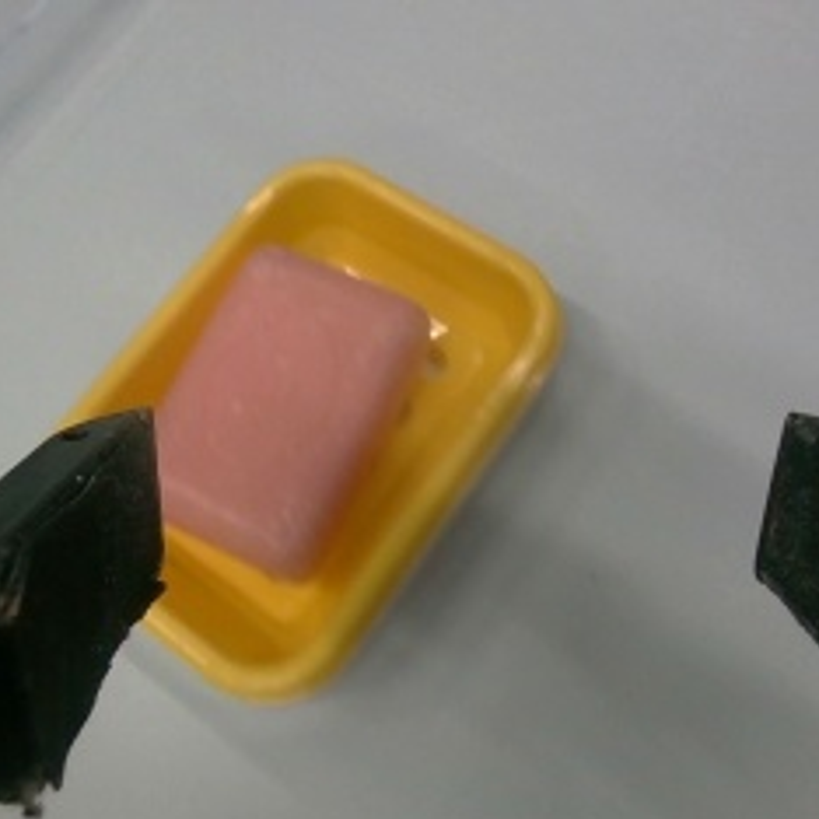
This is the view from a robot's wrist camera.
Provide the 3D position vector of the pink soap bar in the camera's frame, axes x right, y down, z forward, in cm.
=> -2.5, -0.2, 18.4
